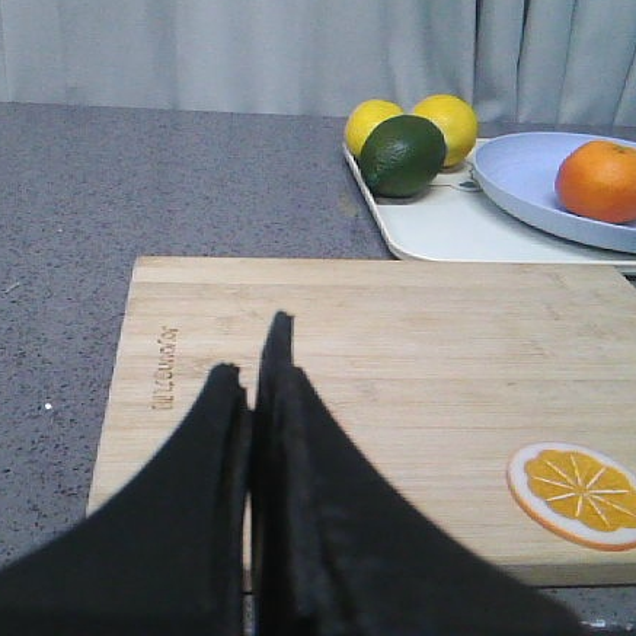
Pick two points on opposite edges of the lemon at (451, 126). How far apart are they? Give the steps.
Physical span ≈ 6.6 cm
Opposite edges: (434, 94), (467, 155)
Apparent span = √((467 − 434)² + (155 − 94)²) = 69 px
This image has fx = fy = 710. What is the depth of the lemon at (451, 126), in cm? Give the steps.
Distance from the camera = focal length × physical span ÷ apparent span = 710 × 6.6 ÷ 69 = 67.9 cm
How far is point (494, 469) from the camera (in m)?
0.320
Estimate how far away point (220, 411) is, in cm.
10.3
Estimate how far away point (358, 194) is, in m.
0.636
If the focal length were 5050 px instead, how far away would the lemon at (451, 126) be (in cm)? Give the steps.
Distance from the camera = focal length × physical span ÷ apparent span = 5050 × 6.6 ÷ 69 = 483.0 cm
